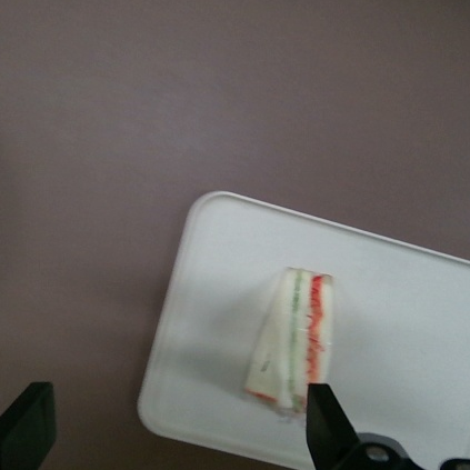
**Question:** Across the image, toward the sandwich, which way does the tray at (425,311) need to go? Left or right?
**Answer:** left

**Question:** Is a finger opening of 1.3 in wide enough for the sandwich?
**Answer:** no

